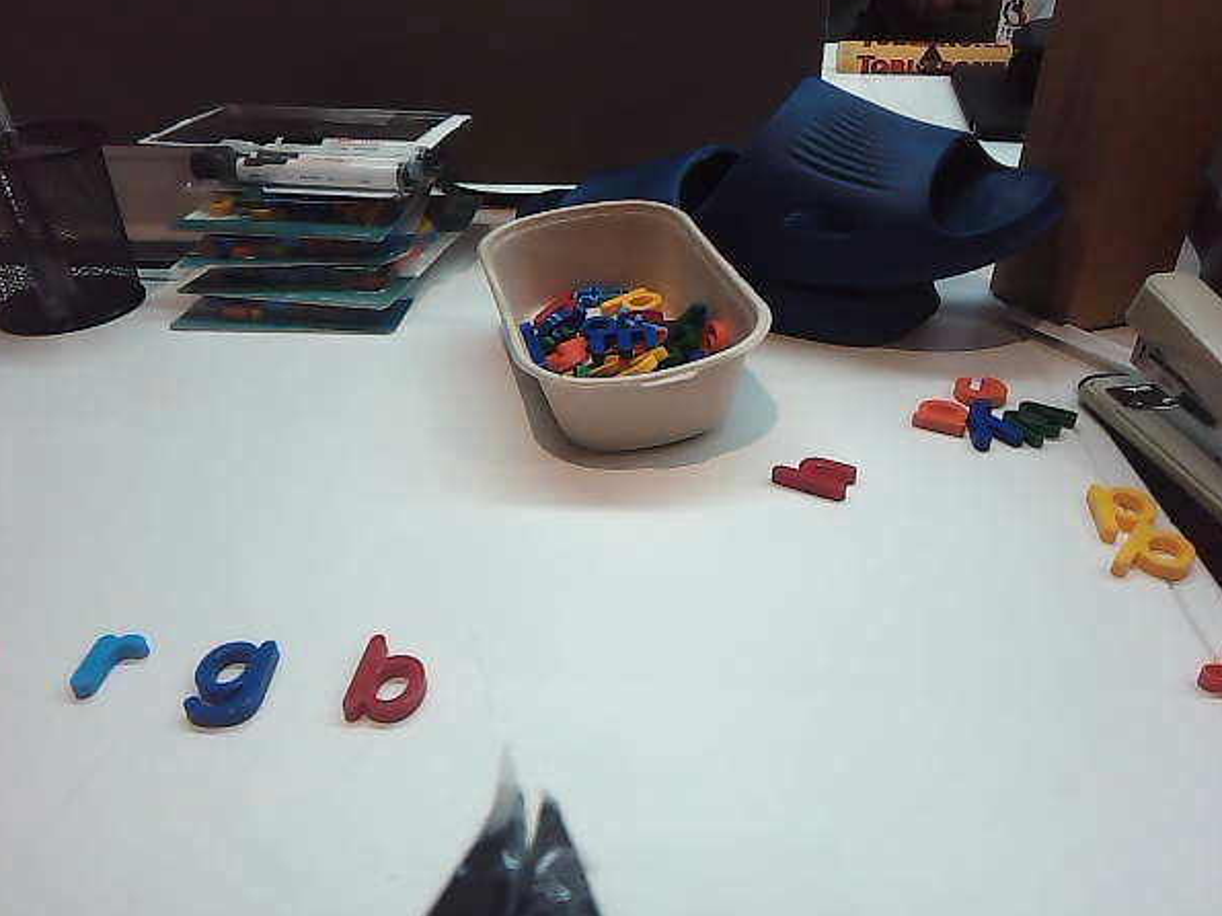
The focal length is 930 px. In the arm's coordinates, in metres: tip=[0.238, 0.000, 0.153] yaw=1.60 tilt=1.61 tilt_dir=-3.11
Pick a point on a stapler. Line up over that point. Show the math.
Stapler: pixel (1186, 409)
Where the gripper would land: below the image
Error right in the image ≈ 0.250 m
Error up in the image ≈ 0.314 m
Image right, in the arm's axes = (cos(yaw), sin(yaw)) = (cos(1.60), sin(1.60)) = (-0.029, 1.000)
Image up, in the arm's axes = (-sin(yaw), cos(yaw)) = (-1.000, -0.029)
Move = error right * image right + error up * image up = 0.250 * (-0.029, 1.000) + 0.314 * (-1.000, -0.029) = (-0.321, 0.241) m
Target = tip + move = (0.238, 0.000) + (-0.321, 0.241) = (-0.083, 0.241) m
Length of the move = sqrt((-0.321)^2 + 0.241^2) = 0.401 m
Lined up before the move (within 0.02 m)? 0.401 >= 0.02, so no
